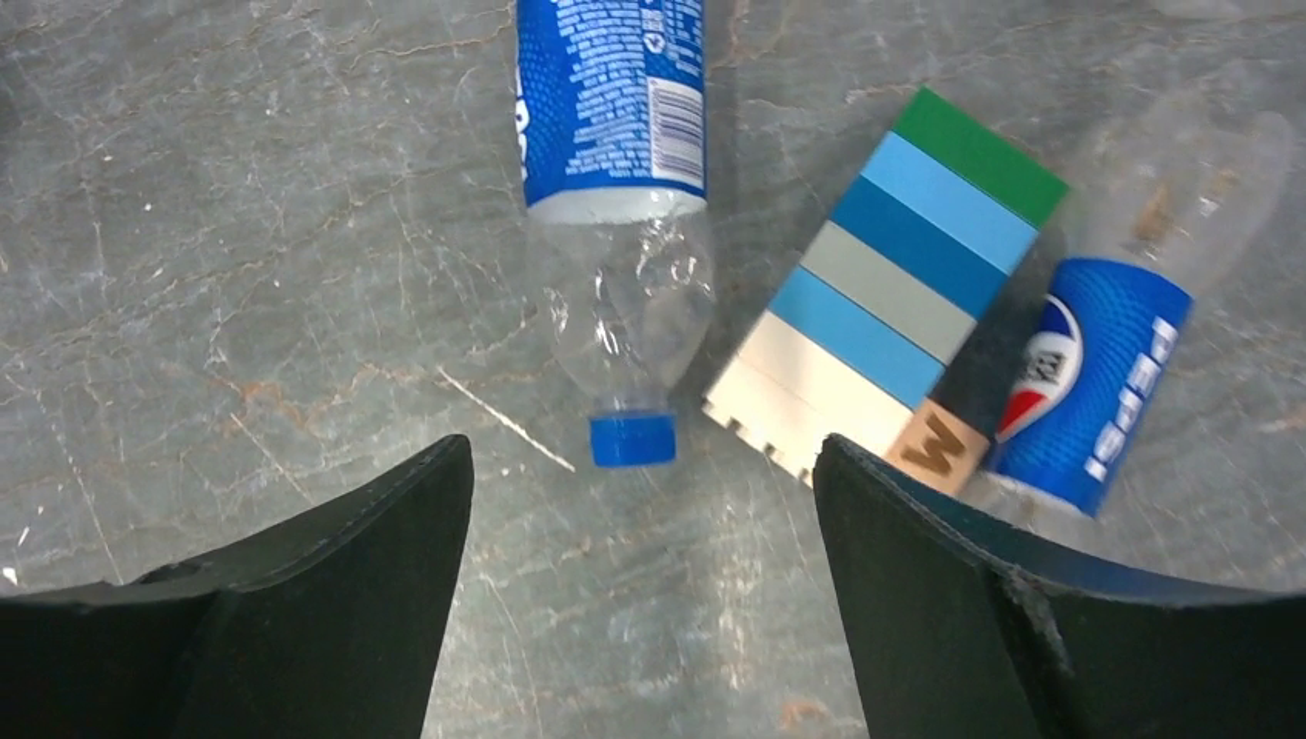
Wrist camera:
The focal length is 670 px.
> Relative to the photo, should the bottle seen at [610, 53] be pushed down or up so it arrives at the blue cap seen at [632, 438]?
down
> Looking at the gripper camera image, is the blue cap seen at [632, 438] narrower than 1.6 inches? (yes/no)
yes
